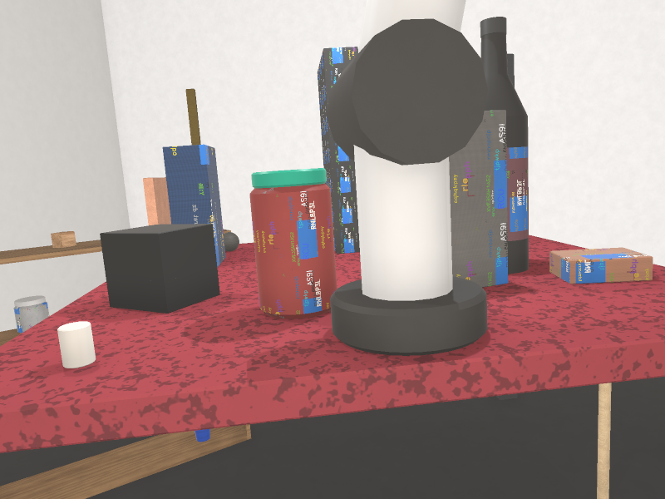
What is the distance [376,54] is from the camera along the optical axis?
331mm

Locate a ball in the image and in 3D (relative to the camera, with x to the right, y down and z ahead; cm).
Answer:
[230, 241], at (-18.9, -1.5, 92.2)

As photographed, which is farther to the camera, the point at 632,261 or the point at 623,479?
the point at 623,479

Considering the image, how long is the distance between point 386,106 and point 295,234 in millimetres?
160

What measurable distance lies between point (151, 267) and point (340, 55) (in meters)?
0.464

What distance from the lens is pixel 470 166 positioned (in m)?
0.519

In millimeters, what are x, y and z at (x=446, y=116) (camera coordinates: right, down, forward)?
(80, -92, 345)

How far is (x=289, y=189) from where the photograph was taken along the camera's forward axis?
450 millimetres

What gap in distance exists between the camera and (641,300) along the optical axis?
45.7 centimetres

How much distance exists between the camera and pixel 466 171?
518 millimetres

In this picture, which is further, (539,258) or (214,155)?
(214,155)

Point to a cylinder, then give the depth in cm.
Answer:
[76,344], 37.9 cm

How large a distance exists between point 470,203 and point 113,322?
0.388 meters

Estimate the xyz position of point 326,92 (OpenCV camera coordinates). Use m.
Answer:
(-0.010, -0.250, 0.791)

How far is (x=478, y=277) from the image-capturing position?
1.769 ft

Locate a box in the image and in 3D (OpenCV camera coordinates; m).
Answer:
(194, 190), at (-0.209, -0.090, 0.755)

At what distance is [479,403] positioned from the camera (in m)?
1.915

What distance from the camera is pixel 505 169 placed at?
0.534 meters

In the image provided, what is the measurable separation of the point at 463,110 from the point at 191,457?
1.631m

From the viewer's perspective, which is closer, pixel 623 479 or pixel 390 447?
pixel 623 479
